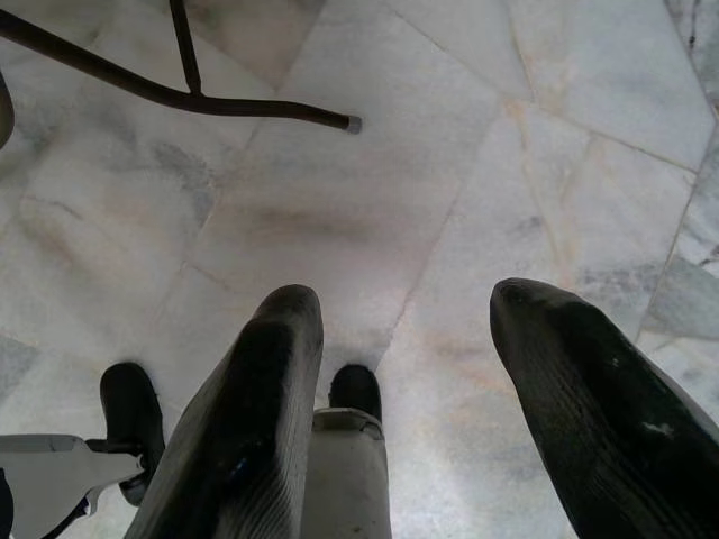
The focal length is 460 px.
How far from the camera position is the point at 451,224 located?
0.673 meters

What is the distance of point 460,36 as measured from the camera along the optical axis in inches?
28.32

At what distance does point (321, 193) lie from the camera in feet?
2.233

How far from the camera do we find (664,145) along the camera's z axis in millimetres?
694

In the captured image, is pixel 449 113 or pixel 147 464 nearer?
pixel 147 464

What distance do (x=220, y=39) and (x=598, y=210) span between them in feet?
2.120

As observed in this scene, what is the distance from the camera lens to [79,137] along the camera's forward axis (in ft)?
2.300

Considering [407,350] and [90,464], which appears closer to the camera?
[90,464]

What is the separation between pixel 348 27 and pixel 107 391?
2.147 ft

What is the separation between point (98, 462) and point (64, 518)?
0.078 m

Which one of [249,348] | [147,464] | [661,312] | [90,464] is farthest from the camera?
[661,312]

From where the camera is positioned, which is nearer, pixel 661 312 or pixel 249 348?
pixel 249 348

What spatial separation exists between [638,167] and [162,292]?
2.425ft

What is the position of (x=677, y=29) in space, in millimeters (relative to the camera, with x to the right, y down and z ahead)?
(503, -380, 723)

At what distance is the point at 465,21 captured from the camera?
72.4 cm

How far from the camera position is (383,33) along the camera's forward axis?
28.41 inches

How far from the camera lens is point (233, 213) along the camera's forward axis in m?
0.679

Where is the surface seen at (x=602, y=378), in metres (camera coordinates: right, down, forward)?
(0.033, 0.015, 0.062)

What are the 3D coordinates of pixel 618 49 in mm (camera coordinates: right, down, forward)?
(406, -346, 717)

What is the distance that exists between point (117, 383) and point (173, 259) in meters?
0.187

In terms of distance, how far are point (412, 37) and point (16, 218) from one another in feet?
2.209

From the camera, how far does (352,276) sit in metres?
0.663

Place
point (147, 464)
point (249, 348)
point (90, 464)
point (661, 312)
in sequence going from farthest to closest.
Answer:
point (661, 312)
point (147, 464)
point (90, 464)
point (249, 348)
